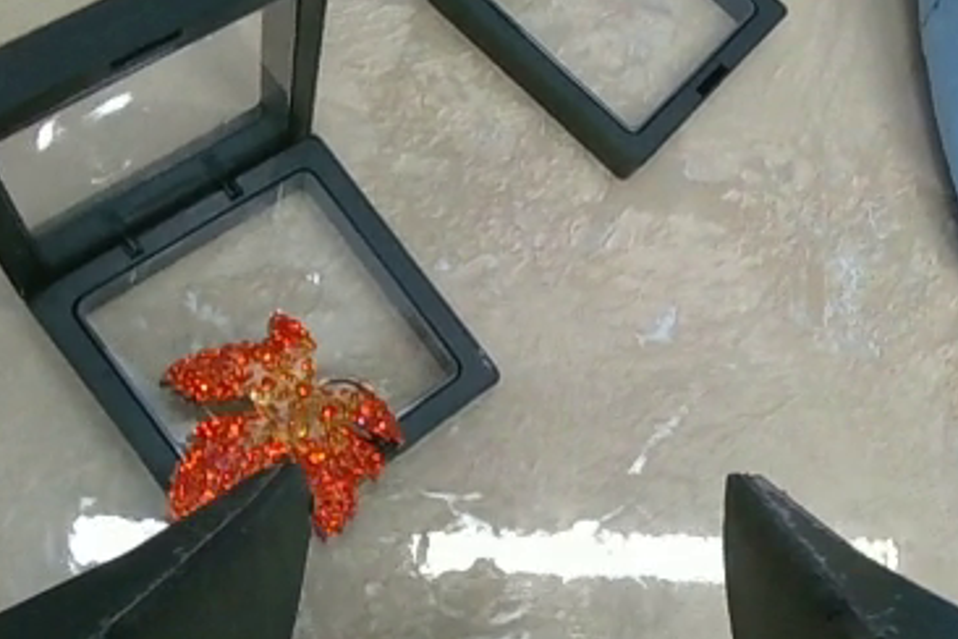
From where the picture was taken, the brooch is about 198 mm away.
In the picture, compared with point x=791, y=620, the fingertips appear higher.
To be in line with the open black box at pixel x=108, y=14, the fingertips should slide 60 mm to the left.
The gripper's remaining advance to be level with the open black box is 55 mm.
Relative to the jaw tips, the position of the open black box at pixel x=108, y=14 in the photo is higher.
